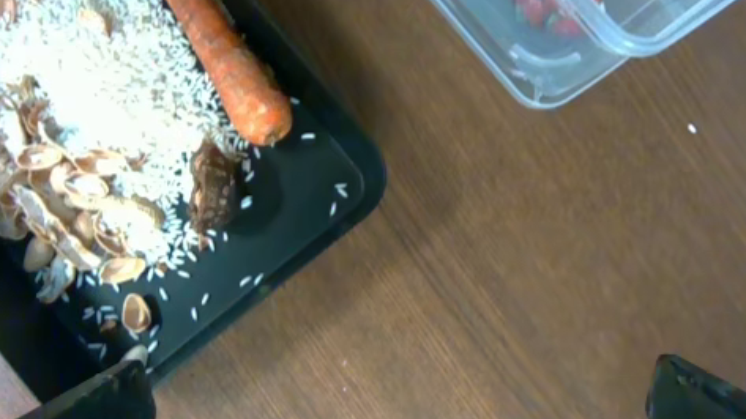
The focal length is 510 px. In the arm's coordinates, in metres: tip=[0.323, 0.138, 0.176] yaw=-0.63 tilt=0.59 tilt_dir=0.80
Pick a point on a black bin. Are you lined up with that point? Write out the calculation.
Black bin: pixel (308, 196)
Where the gripper would land: (369, 308)
Offset right in the image: about -0.035 m
Offset up in the image: about 0.060 m
Image right, in the arm's axes = (cos(yaw), sin(yaw)) = (cos(-0.63), sin(-0.63)) = (0.808, -0.589)
Image up, in the arm's axes = (-sin(yaw), cos(yaw)) = (0.589, 0.808)
Move = offset right * image right + offset up * image up = -0.035 * (0.808, -0.589) + 0.060 * (0.589, 0.808) = (0.007, 0.069) m
New position = tip + move = (0.323, 0.138) + (0.007, 0.069) = (0.330, 0.207) m
Distance to move = sqrt(0.007^2 + 0.069^2) = 0.069 m
Lined up (within 0.02 m)? 0.069 >= 0.02, so no
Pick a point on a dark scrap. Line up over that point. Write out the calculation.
Dark scrap: pixel (212, 189)
Where the gripper would land: (369, 308)
Offset right in the image: about -0.081 m
Offset up in the image: about 0.060 m
Image right, in the arm's axes = (cos(yaw), sin(yaw)) = (cos(-0.63), sin(-0.63)) = (0.808, -0.589)
Image up, in the arm's axes = (-sin(yaw), cos(yaw)) = (0.589, 0.808)
Move = offset right * image right + offset up * image up = -0.081 * (0.808, -0.589) + 0.060 * (0.589, 0.808) = (-0.030, 0.096) m
New position = tip + move = (0.323, 0.138) + (-0.030, 0.096) = (0.293, 0.234) m
Distance to move = sqrt((-0.030)^2 + 0.096^2) = 0.101 m
Lined up to begin with (within 0.02 m)? 0.101 >= 0.02, so no
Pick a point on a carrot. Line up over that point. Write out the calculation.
Carrot: pixel (215, 37)
Where the gripper would land: (369, 308)
Offset right in the image: about -0.082 m
Offset up in the image: about 0.137 m
Image right, in the arm's axes = (cos(yaw), sin(yaw)) = (cos(-0.63), sin(-0.63)) = (0.808, -0.589)
Image up, in the arm's axes = (-sin(yaw), cos(yaw)) = (0.589, 0.808)
Move = offset right * image right + offset up * image up = -0.082 * (0.808, -0.589) + 0.137 * (0.589, 0.808) = (0.014, 0.159) m
New position = tip + move = (0.323, 0.138) + (0.014, 0.159) = (0.337, 0.297) m
Distance to move = sqrt(0.014^2 + 0.159^2) = 0.160 m
Lined up to begin with (within 0.02 m)? 0.160 >= 0.02, so no
